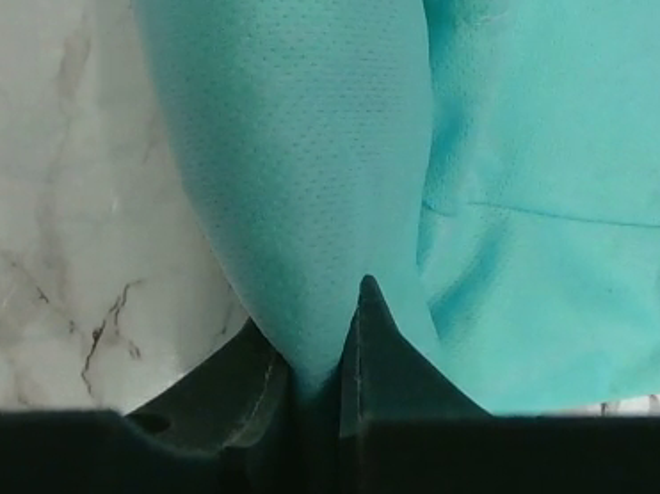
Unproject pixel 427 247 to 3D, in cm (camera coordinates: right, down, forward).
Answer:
(2.5, 0.0, 17.6)

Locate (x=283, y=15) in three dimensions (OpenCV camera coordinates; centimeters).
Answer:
(-0.7, -3.3, 9.9)

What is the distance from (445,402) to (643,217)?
0.471 ft

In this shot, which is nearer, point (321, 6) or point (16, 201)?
point (321, 6)

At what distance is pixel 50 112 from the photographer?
157 millimetres

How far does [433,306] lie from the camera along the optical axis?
0.184m

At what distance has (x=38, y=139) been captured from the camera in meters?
0.158

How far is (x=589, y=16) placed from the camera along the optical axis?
17.9 cm

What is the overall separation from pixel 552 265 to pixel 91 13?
0.134 m

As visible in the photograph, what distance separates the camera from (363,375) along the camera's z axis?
0.092 metres

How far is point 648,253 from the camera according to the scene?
0.666 ft

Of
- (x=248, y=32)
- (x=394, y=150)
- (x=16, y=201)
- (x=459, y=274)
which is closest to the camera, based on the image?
(x=248, y=32)

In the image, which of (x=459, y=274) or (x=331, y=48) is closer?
(x=331, y=48)

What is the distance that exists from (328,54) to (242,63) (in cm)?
1.3

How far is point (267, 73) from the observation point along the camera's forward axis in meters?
0.099

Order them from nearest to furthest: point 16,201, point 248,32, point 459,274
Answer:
point 248,32, point 16,201, point 459,274

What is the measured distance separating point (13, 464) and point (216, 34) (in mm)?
76

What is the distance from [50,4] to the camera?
0.151m

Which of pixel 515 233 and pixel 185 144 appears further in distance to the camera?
pixel 515 233

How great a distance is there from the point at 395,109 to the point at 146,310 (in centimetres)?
9.0

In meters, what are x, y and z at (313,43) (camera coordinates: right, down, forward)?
(-0.002, -0.030, 0.102)

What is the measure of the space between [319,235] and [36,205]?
0.279 feet

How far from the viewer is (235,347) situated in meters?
0.105
